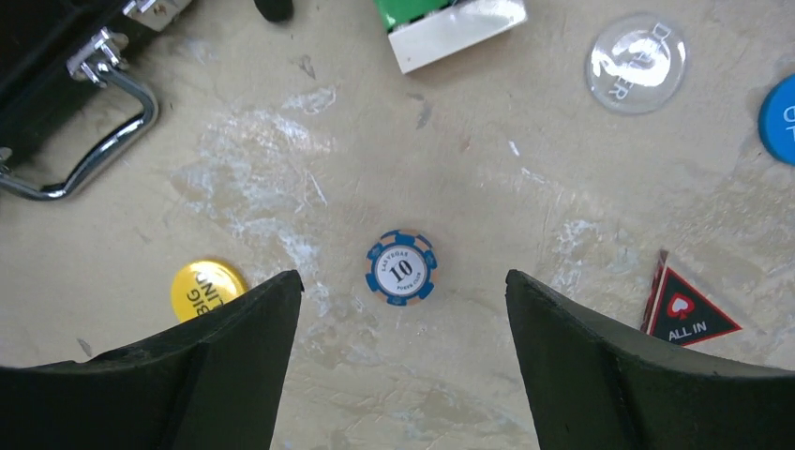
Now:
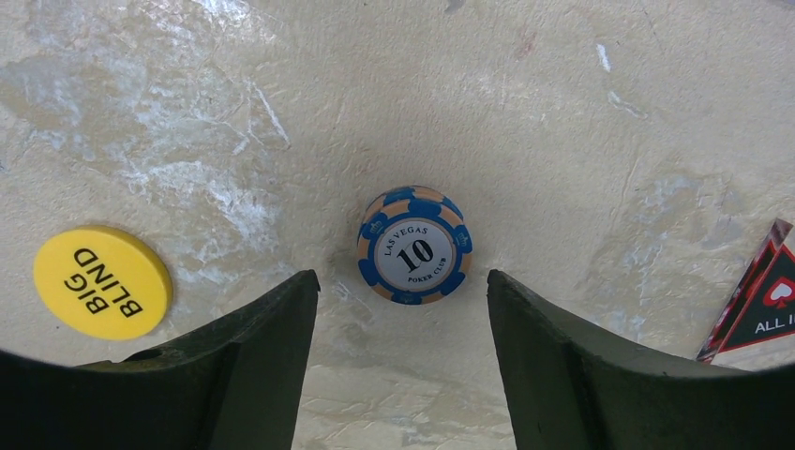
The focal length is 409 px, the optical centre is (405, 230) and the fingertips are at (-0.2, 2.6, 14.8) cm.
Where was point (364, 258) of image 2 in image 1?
[368, 272]
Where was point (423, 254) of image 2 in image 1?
[405, 270]
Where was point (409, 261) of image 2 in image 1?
[397, 275]
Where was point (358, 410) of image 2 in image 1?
[370, 404]
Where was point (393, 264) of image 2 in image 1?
[387, 277]
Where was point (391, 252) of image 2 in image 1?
[385, 268]
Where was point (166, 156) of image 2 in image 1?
[256, 214]
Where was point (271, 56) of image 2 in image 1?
[319, 156]
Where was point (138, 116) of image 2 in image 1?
[243, 192]
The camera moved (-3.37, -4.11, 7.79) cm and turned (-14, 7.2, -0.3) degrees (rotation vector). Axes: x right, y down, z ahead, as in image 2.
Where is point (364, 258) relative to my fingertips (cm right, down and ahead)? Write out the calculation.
Match in image 1: (368, 272)
Lens distortion: small
Corrected for the turn = (368, 272) rotated by (14, -7.2, 0.3) degrees = (315, 171)
Parallax in y = 171 − 258 = -87 px
Pixels from centre = 171 − 230 = -59 px
Depth = (focal length × move down − pixels from centre × move ahead) / parallax = (409 × (-4.11) − (-59) × 7.79) / (-87) = (-1680.99 − (-459.61)) / (-87) = -1221.38 / (-87) = 14.0 cm
Right of the camera = (x − centre x) × depth / focal length = (364 − 405) × 14.0 / 409 = -1.4 cm
Down from the camera = (y − centre y) × depth / focal length = (258 − 230) × 14.0 / 409 = 1.0 cm
From the fingertips = (right, down, depth) − fingertips = (-1.4, 1.0, 14.0) − (-0.2, 2.6, 14.8) = (-1.2, -1.6, -0.8) cm
Would closing now pinch that exact spot? maybe
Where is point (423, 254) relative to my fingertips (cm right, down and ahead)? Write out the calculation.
Match in image 1: (405, 270)
Lens distortion: small
Corrected for the turn = (405, 270) rotated by (14, -7.2, 0.3) degrees = (353, 169)
Parallax in y = 169 − 254 = -85 px
Pixels from centre = 169 − 230 = -61 px
Depth = (focal length × move down − pixels from centre × move ahead) / parallax = (409 × (-4.11) − (-61) × 7.79) / (-85) = (-1680.99 − (-475.19)) / (-85) = -1205.8 / (-85) = 14.2 cm
Right of the camera = (x − centre x) × depth / focal length = (423 − 405) × 14.2 / 409 = 0.6 cm
Down from the camera = (y − centre y) × depth / focal length = (254 − 230) × 14.2 / 409 = 0.8 cm
From the fingertips = (right, down, depth) − fingertips = (0.6, 0.8, 14.2) − (-0.2, 2.6, 14.8) = (0.8, -1.8, -0.6) cm
Would closing now pinch that exact spot? maybe
